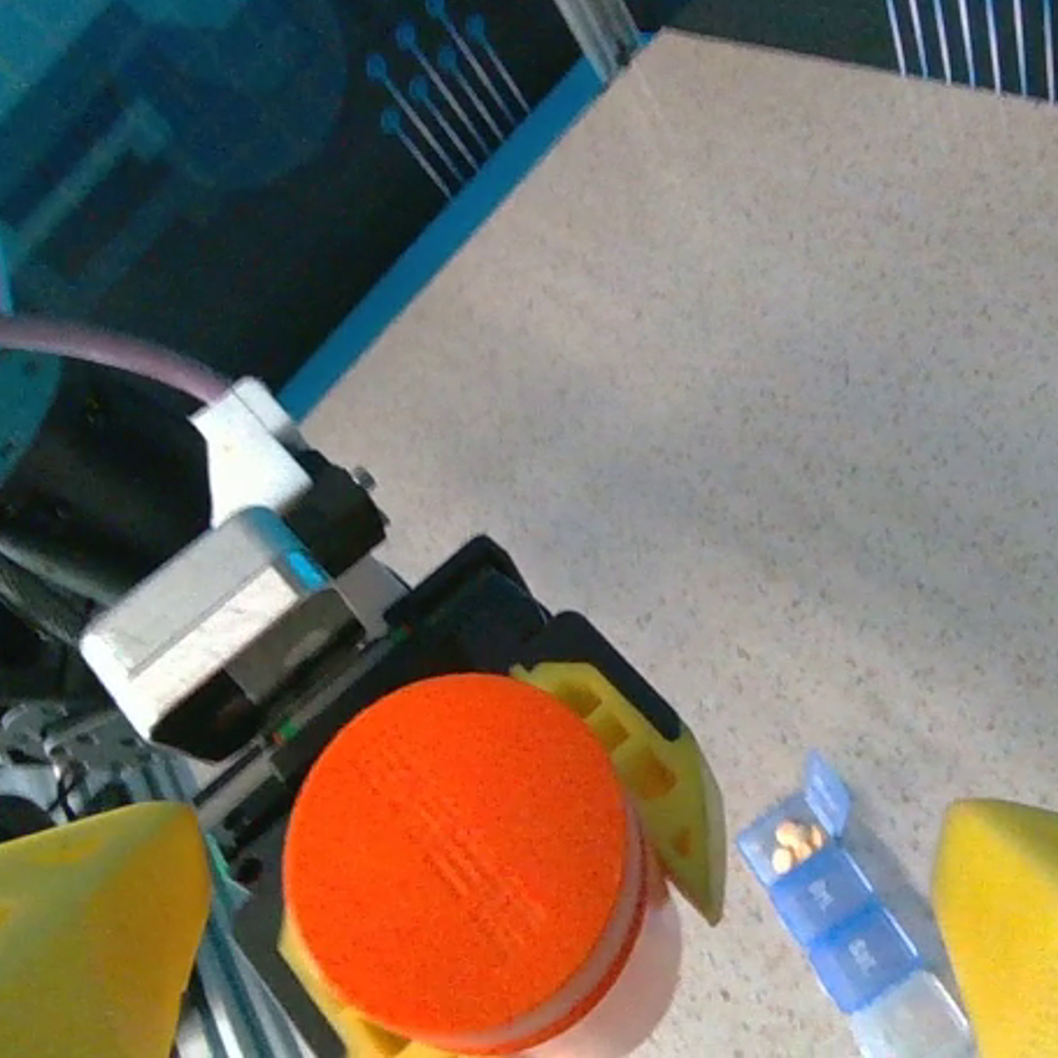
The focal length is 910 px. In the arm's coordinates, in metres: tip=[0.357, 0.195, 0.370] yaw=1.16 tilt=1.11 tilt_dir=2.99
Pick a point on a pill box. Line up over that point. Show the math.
Pill box: pixel (866, 931)
Going straight down, the gripper lands at: (982, 1045)
Offset right in the picture: about -0.034 m
Offset up in the picture: about 0.042 m
Picture right, in the arm's axes = (cos(yaw), sin(yaw)) = (cos(1.16), sin(1.16)) = (0.399, 0.917)
Picture up, in the arm's axes = (-sin(yaw), cos(yaw)) = (-0.917, 0.399)
Move = offset right * picture right + offset up * picture up = -0.034 * (0.399, 0.917) + 0.042 * (-0.917, 0.399) = (-0.052, -0.014) m
Goal = tip + move = (0.357, 0.195) + (-0.052, -0.014) = (0.305, 0.181) m
Distance to move = sqrt((-0.052)^2 + (-0.014)^2) = 0.054 m
Already lined up (within 0.02 m)? 0.054 >= 0.02, so no
